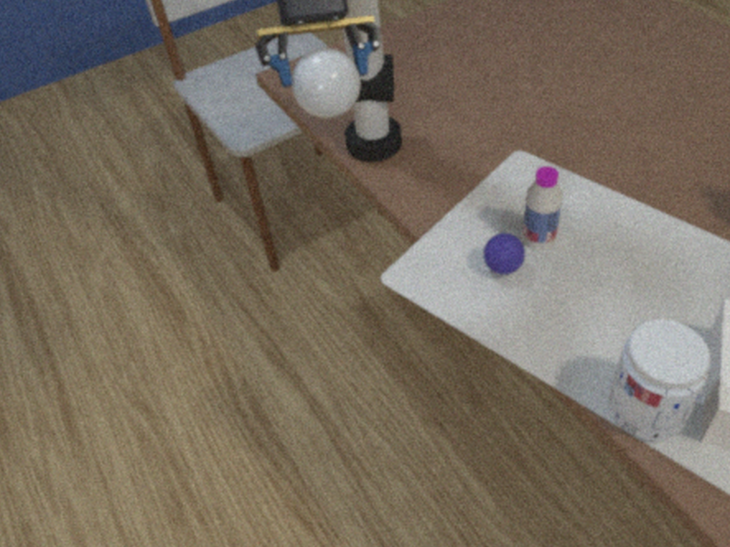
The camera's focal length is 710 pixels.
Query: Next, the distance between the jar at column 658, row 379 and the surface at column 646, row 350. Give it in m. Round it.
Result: 0.04 m
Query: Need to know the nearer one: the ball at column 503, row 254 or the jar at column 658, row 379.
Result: The jar
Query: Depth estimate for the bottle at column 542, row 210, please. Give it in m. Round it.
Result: 0.94 m
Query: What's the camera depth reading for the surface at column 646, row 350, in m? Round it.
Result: 0.73 m
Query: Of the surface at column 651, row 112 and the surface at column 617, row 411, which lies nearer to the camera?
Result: The surface at column 617, row 411
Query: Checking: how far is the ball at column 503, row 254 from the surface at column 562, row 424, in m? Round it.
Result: 0.89 m
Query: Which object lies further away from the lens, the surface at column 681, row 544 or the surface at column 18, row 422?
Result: The surface at column 18, row 422
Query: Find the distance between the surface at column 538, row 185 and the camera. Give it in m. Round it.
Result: 0.93 m
